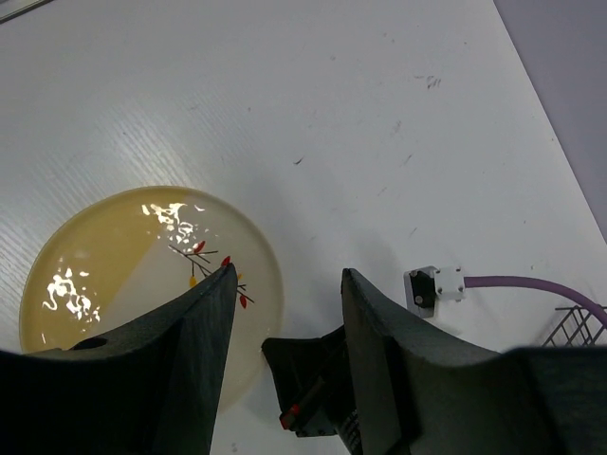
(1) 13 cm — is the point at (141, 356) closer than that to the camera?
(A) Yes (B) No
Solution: (A)
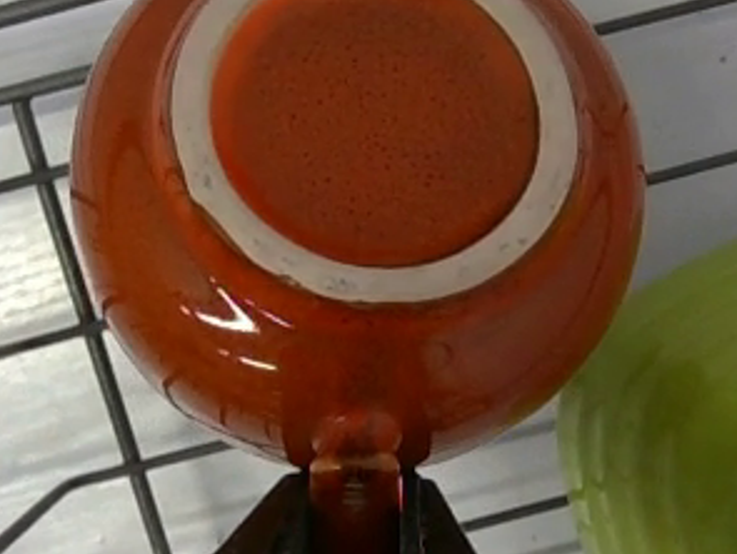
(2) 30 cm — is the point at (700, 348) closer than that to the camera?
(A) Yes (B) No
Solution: (A)
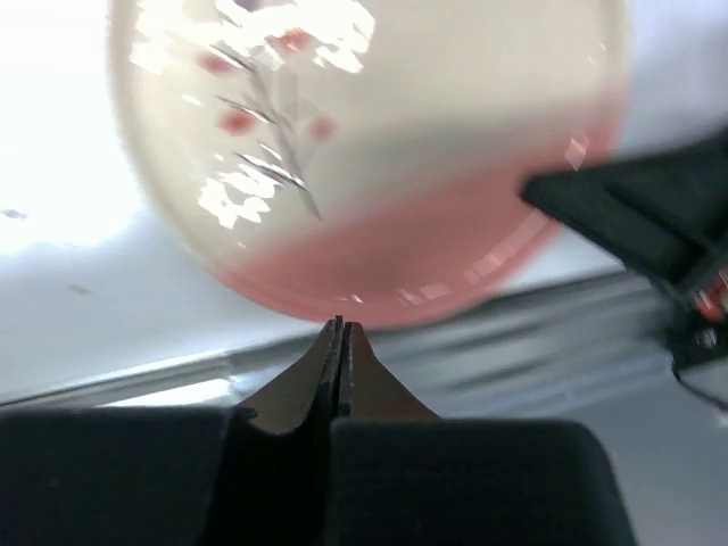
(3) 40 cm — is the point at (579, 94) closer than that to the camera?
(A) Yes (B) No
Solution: (A)
